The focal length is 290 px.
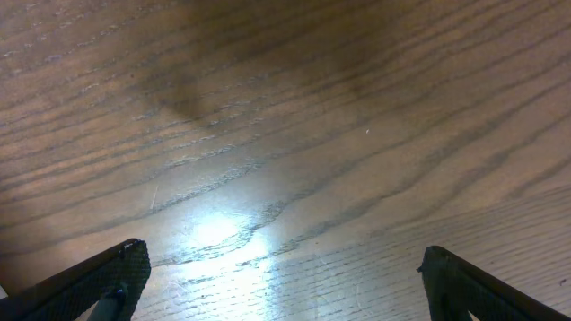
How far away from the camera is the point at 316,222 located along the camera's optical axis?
160 mm

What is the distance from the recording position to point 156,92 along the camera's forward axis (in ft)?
0.458

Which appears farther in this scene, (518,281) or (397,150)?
(518,281)

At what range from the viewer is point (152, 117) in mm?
143

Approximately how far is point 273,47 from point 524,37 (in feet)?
0.398

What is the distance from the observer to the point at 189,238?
0.160 meters

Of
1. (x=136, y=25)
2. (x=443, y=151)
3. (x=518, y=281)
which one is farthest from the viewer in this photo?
(x=518, y=281)

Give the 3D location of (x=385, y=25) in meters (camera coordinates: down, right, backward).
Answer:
(-0.063, 0.047, -0.136)

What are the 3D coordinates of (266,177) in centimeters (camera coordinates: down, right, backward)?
(0.9, -1.0, -15.3)

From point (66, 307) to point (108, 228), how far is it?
0.106m

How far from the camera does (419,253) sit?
168 millimetres

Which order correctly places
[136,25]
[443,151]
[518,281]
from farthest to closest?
[518,281], [443,151], [136,25]

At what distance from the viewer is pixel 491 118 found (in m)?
0.149

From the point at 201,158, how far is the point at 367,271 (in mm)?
114

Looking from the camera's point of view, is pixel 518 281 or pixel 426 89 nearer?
pixel 426 89

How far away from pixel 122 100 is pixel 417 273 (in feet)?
0.612

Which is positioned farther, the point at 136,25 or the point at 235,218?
the point at 235,218

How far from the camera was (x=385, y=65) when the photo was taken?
141mm

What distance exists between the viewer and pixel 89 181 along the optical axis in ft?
0.490

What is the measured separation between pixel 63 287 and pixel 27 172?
0.389 feet

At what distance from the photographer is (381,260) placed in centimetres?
16.8

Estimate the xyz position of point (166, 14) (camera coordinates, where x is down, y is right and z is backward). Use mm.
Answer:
(-67, -54, -131)

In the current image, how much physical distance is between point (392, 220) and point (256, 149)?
0.279ft
